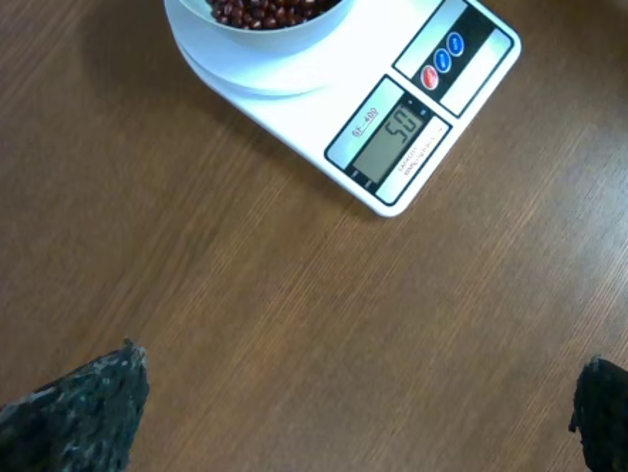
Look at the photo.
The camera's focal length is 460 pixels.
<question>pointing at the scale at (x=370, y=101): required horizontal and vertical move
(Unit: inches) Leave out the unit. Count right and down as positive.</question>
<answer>(0.0, -0.3)</answer>
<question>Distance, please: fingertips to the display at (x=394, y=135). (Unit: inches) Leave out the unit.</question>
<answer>8.6</answer>
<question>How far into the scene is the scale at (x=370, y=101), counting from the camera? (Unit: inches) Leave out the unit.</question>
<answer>11.7</answer>
